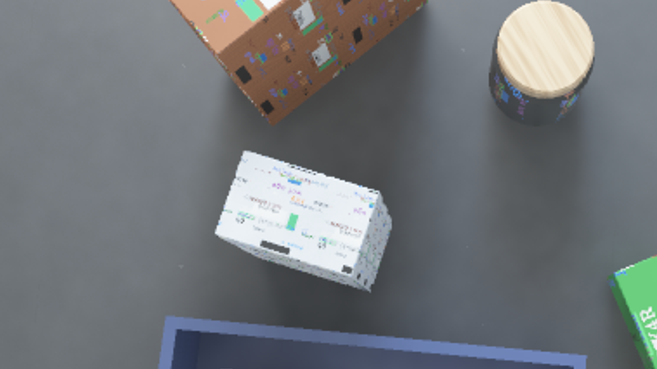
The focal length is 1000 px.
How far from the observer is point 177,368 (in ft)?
2.452

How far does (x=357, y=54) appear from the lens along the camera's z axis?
0.822m

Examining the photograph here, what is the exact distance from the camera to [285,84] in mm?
764

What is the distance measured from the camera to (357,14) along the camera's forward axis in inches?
29.33
